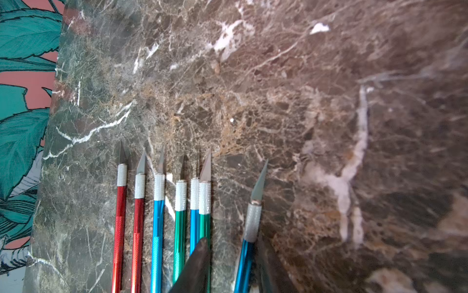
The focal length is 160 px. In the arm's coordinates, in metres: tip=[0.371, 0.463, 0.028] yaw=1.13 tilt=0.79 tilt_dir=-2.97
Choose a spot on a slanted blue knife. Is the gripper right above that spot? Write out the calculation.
Slanted blue knife: pixel (247, 251)
Where the gripper would land: (241, 238)
Gap right in the picture ≈ 0.007 m
Gap up in the picture ≈ -0.005 m
Picture right, in the arm's axes = (cos(yaw), sin(yaw)) = (cos(1.13), sin(1.13)) = (0.427, 0.904)
Picture up, in the arm's axes = (-sin(yaw), cos(yaw)) = (-0.904, 0.427)
Move = gap right × picture right + gap up × picture up = 0.007 × (0.427, 0.904) + (-0.005) × (-0.904, 0.427) = (0.008, 0.004) m
Goal = tip + move = (0.371, 0.463) + (0.008, 0.004) = (0.379, 0.467) m
Distance to move = √(0.008² + 0.004²) = 0.009 m
Lined up (within 0.02 m)? 0.009 < 0.02, so yes
